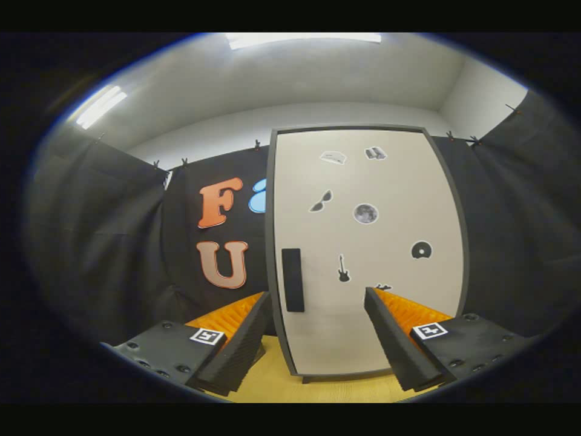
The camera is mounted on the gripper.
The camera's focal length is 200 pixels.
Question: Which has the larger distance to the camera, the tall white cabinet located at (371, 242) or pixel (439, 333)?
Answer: It would be the tall white cabinet located at (371, 242).

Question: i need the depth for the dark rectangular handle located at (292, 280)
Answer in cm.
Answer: It's 33 cm away.

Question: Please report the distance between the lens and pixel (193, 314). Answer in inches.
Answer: Its depth is about 39 in.

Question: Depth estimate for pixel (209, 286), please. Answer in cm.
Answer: Looks like 100 cm.

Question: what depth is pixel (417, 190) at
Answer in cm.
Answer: It's about 35 cm away.

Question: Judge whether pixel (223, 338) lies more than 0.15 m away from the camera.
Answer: No

